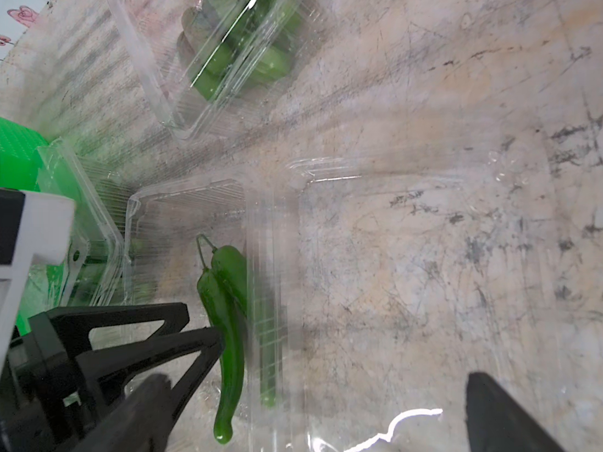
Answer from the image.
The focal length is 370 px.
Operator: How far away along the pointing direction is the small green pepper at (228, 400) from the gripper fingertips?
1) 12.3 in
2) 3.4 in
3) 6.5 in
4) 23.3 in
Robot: 2) 3.4 in
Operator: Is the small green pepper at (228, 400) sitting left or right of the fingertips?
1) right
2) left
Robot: 2) left
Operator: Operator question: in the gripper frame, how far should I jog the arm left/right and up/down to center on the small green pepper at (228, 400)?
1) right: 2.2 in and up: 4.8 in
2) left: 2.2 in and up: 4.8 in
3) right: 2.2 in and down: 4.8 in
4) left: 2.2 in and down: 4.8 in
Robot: 4) left: 2.2 in and down: 4.8 in
